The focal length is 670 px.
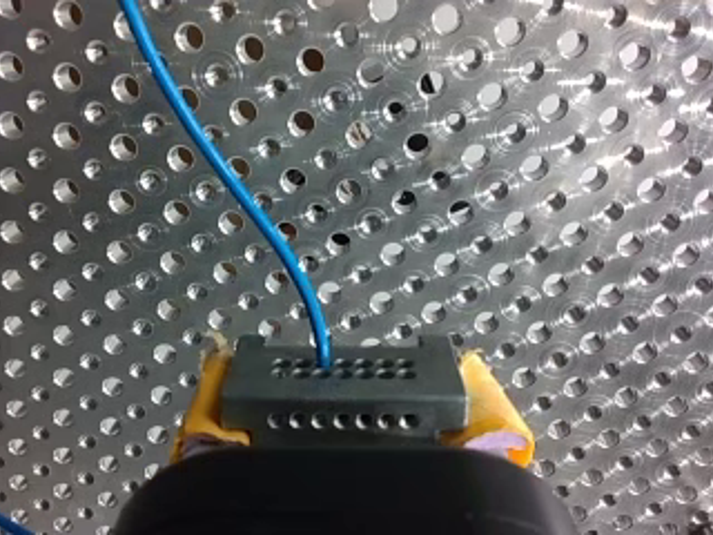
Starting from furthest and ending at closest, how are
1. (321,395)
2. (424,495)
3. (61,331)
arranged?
(61,331) → (321,395) → (424,495)

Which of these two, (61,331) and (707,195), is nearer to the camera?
(707,195)

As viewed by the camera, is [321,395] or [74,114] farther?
[74,114]

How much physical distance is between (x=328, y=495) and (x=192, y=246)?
185 millimetres

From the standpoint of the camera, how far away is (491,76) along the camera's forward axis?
0.22 meters

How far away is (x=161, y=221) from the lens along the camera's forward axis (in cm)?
24.3

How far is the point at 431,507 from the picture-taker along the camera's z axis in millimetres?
74

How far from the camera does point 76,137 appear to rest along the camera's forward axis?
236mm

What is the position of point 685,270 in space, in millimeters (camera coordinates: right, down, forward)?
(116, 1, 244)

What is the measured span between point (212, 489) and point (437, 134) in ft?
0.57

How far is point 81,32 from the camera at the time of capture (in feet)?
0.72

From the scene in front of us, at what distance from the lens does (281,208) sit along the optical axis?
240 mm

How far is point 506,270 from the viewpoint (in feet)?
0.81

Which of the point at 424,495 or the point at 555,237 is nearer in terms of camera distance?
the point at 424,495

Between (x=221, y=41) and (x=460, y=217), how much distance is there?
0.10 metres

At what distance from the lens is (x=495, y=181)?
0.23m

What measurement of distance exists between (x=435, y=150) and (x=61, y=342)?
0.17 m

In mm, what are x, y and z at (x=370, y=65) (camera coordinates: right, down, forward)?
(5, -65, 220)

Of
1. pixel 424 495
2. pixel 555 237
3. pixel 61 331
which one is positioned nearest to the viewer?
pixel 424 495

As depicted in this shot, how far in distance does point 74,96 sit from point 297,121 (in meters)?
0.08

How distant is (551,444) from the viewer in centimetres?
27.4

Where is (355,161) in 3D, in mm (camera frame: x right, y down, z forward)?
(0, -37, 233)

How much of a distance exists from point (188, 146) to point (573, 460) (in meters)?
0.20
